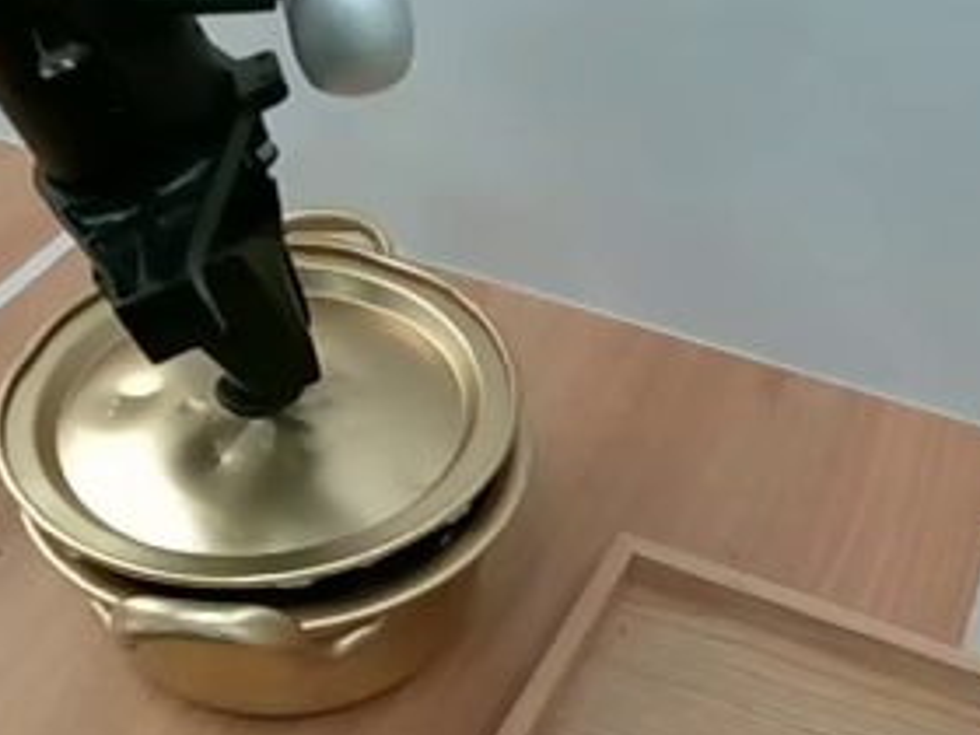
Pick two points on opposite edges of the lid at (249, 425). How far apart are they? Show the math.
Physical span ≈ 16.6 cm
Endpoints: (15, 495), (505, 351)
Span in the image = sqrt((505 - 15)^2 + (495 - 351)^2) = 511 px
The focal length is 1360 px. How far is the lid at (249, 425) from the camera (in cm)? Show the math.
Depth = focal length * physical span / span in the image = 1360 * 16.6 / 511 = 44.2 cm
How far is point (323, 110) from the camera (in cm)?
61.8
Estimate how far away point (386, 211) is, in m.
0.641
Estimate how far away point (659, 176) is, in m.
0.566
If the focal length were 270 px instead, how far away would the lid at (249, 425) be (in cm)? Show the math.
Depth = focal length * physical span / span in the image = 270 * 16.6 / 511 = 8.8 cm
